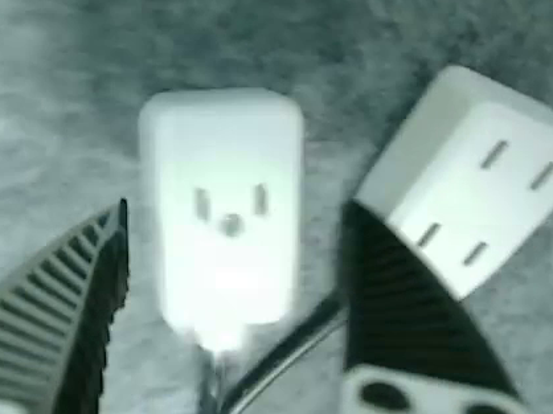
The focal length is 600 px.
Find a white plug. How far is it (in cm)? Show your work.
Position in the image: (478, 165)
Endpoints: (411, 114), (533, 229)
Size in the image = √((533 - 411)² + (229 - 114)²) = 168 px
Real size ≈ 3.5 cm
Distance = focal length × real size / size in the image = 600 × 3.5 / 168 = 12.5 cm
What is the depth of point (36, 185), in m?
0.143
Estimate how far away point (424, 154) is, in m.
0.124
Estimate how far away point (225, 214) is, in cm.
11.6
